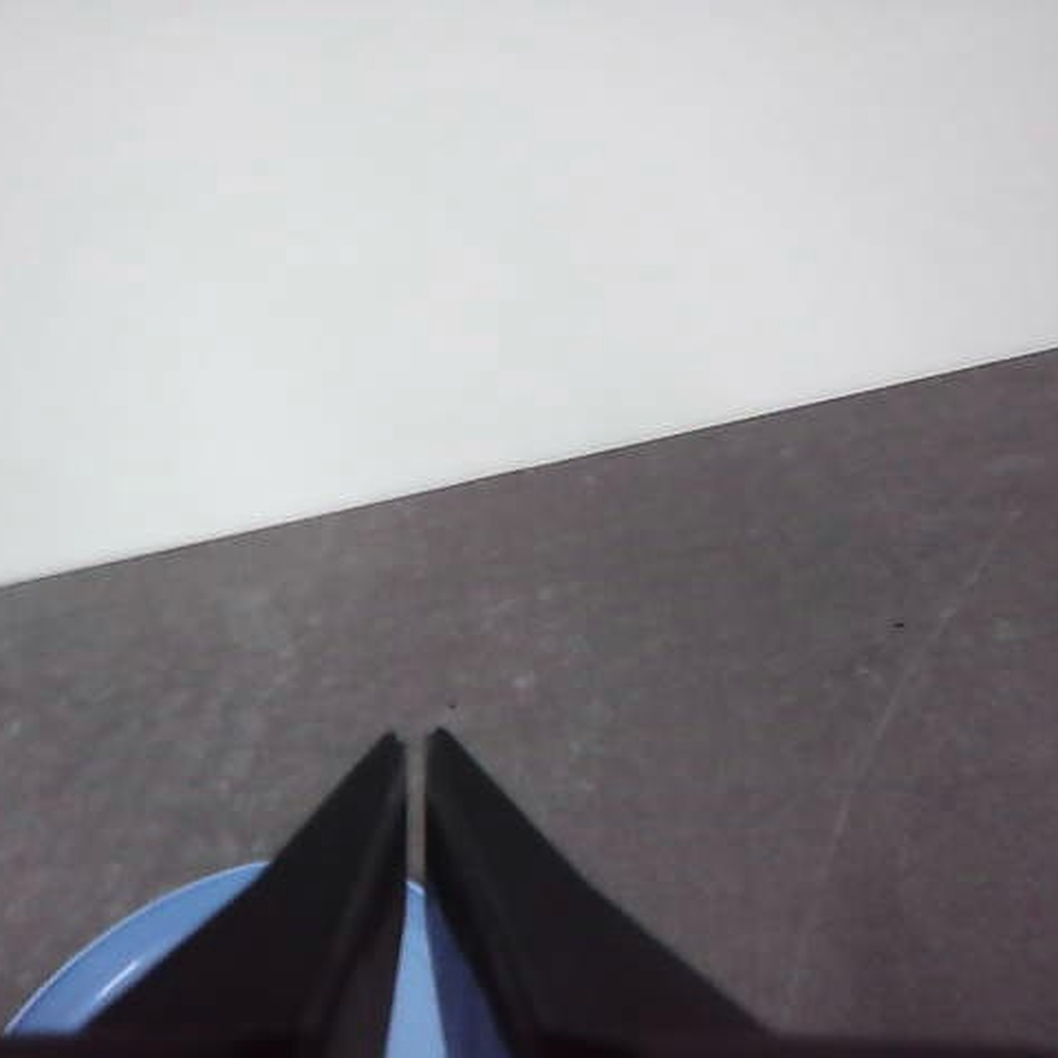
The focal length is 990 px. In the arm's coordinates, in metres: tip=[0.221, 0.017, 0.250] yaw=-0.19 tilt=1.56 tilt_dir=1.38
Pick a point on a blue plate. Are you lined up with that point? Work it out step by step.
Blue plate: pixel (131, 951)
Going straight down, the gripper lands: below the picture
Error right in the picture ≈ -0.183 m
Error up in the picture ≈ 0.212 m
Picture right, in the arm's axes = (cos(yaw), sin(yaw)) = (cos(-0.19), sin(-0.19)) = (0.982, -0.189)
Picture up, in the arm's axes = (-sin(yaw), cos(yaw)) = (0.189, 0.982)
Move = error right * picture right + error up * picture up = -0.183 * (0.982, -0.189) + 0.212 * (0.189, 0.982) = (-0.140, 0.243) m
Target = tip + move = (0.221, 0.017) + (-0.140, 0.243) = (0.081, 0.260) m
Distance to move = sqrt((-0.140)^2 + 0.243^2) = 0.280 m
Lined up (within 0.02 m)? 0.280 >= 0.02, so no
